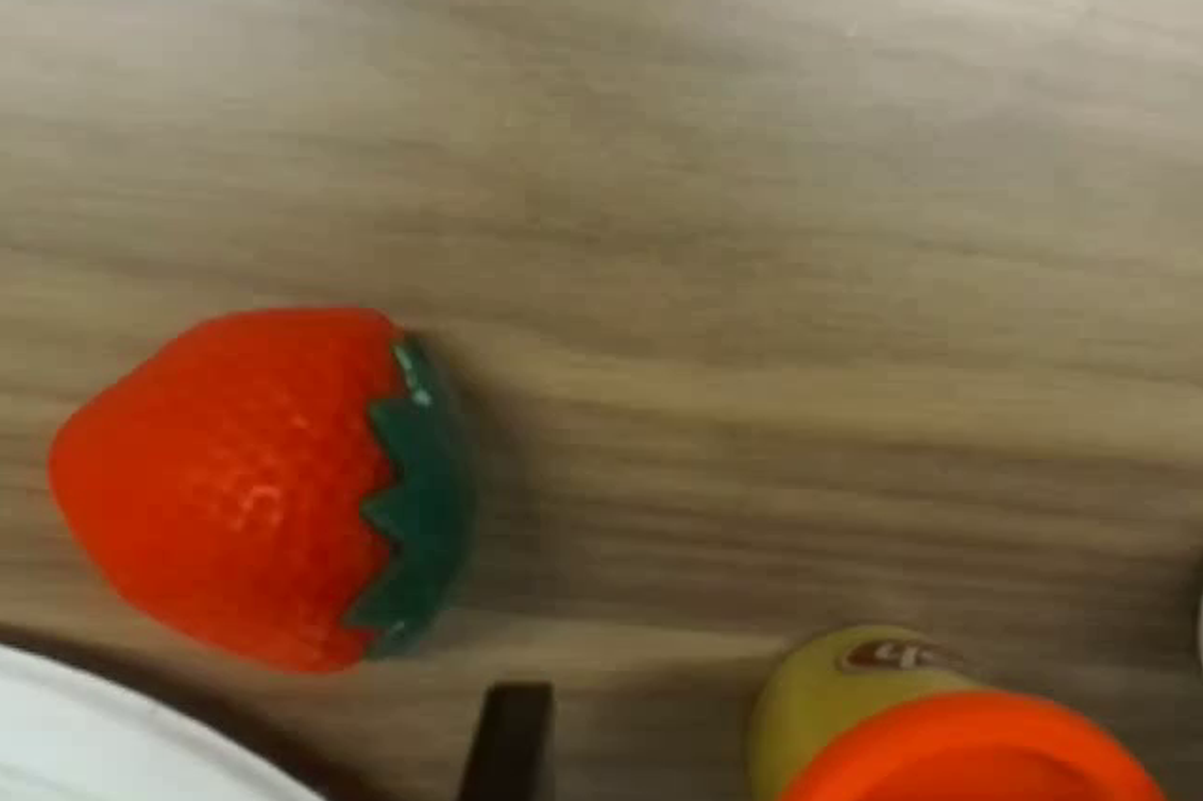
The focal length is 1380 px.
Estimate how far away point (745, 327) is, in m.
0.19
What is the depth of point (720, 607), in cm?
20.4
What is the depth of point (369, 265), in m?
0.19
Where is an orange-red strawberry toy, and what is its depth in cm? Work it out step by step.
Location: (244, 490)
Edges: (76, 541), (469, 450)
Span in the image = √((469 - 76)² + (541 - 450)²) = 403 px
Real span ≈ 4.7 cm
Distance from the camera = focal length · real span / span in the image = 1380 · 4.7 / 403 = 16.1 cm
